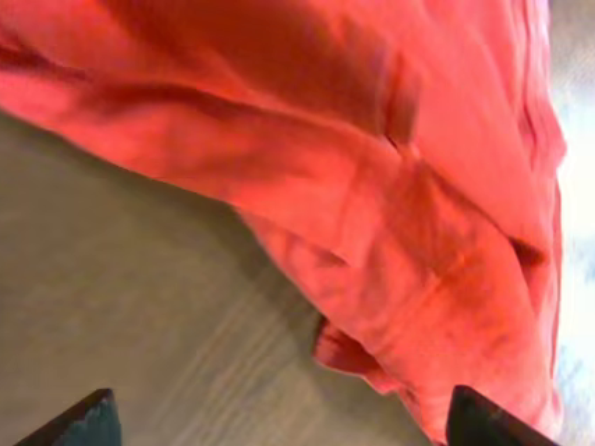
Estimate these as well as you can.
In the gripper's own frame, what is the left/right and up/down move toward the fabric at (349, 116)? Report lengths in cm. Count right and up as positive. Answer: (+2.3, +4.4)
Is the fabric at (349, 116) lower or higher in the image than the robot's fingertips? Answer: higher
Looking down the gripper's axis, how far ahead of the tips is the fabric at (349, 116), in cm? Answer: 9.9
